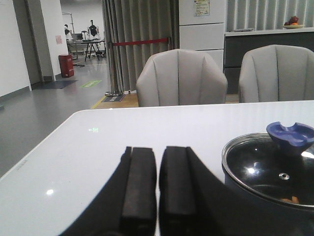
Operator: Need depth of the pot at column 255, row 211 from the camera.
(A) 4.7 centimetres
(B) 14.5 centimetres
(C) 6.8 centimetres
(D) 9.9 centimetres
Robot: (C)
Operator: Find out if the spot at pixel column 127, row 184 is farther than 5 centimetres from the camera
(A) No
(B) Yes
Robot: (B)
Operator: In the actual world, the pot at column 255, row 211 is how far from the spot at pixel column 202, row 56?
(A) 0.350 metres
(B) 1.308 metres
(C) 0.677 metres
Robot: (B)
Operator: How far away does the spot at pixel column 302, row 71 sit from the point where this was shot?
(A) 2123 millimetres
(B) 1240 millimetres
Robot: (B)
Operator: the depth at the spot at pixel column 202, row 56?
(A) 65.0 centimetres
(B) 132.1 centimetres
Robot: (B)
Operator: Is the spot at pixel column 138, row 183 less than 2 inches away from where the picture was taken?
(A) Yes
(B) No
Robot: (B)
